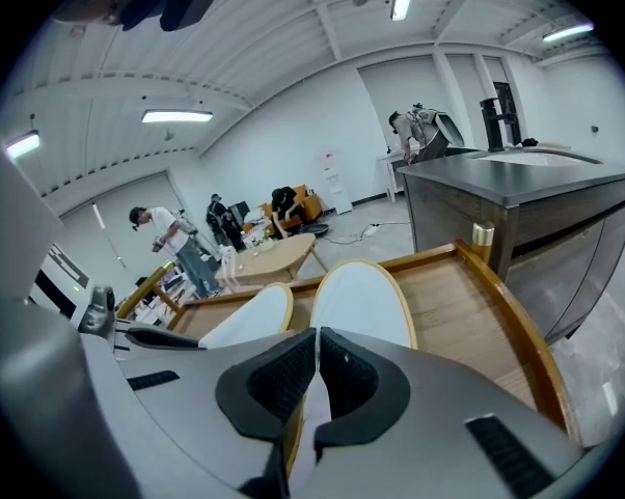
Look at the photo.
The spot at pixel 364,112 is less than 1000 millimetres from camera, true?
no
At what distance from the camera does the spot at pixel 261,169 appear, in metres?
Maybe 3.157 metres.
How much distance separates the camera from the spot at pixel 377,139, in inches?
90.7 inches.
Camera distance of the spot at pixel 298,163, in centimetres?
Maybe 290.7 centimetres.
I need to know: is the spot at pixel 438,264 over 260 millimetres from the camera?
no
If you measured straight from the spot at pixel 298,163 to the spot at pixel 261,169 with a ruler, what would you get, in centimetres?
About 87.5 centimetres apart.
